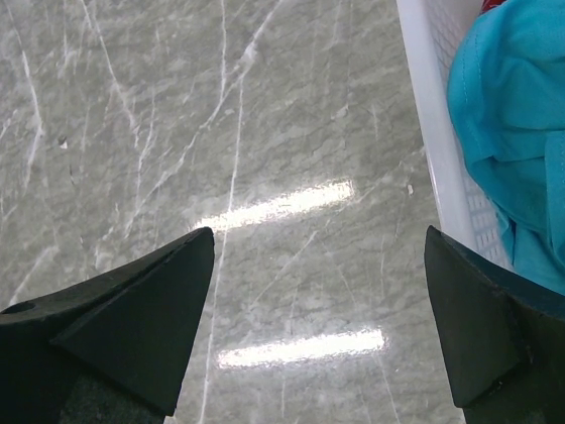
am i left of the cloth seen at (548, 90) yes
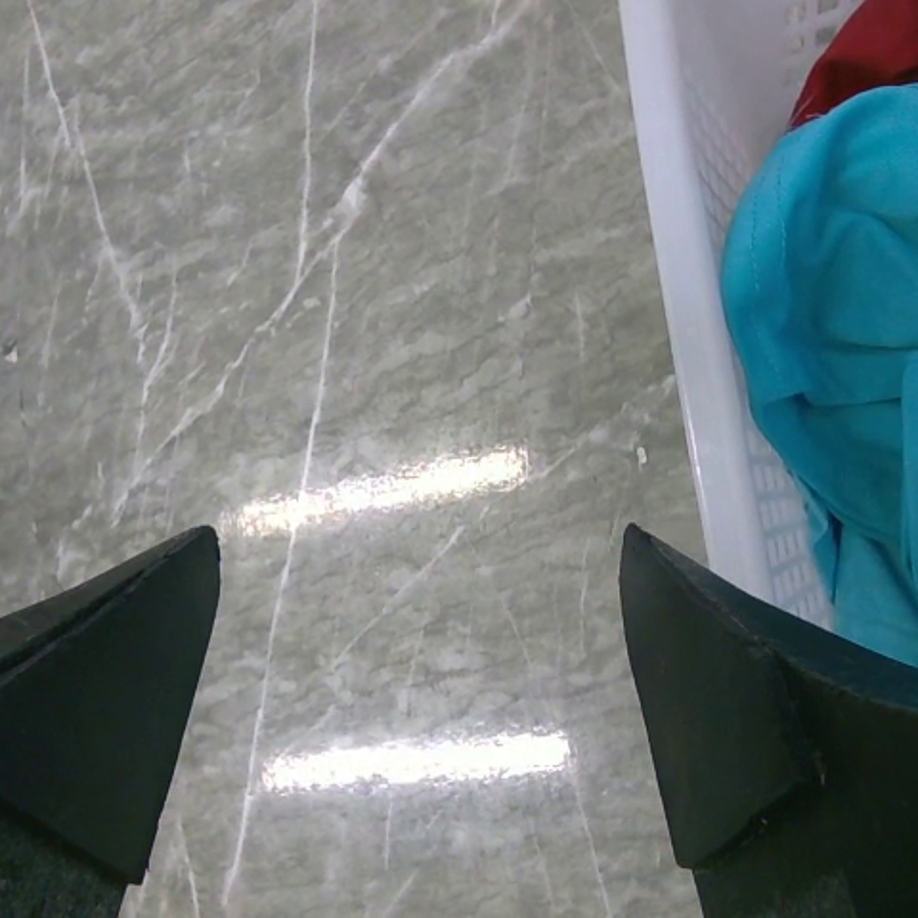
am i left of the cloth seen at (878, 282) yes
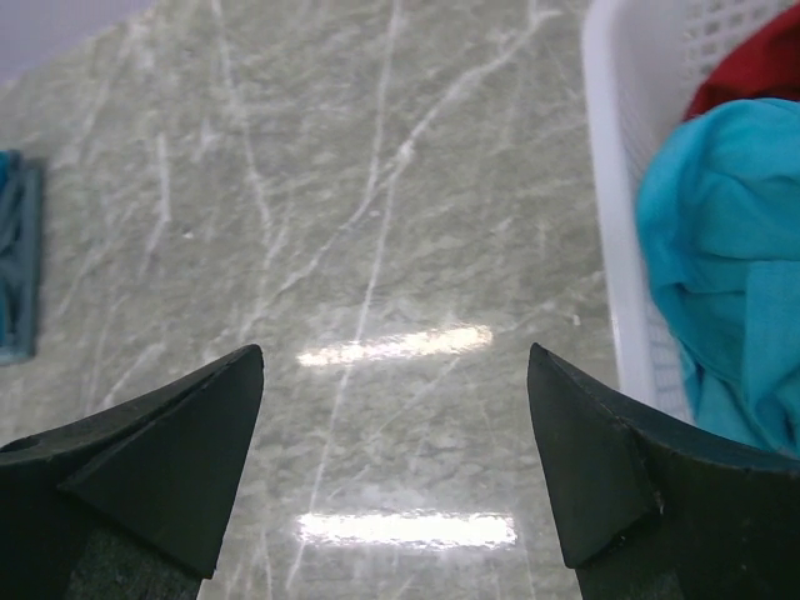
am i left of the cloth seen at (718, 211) yes
